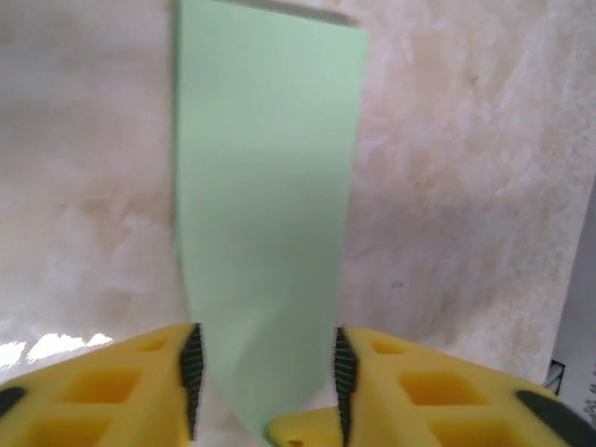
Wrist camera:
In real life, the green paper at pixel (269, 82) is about 18.3 cm long.
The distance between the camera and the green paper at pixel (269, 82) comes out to 18.6 cm.
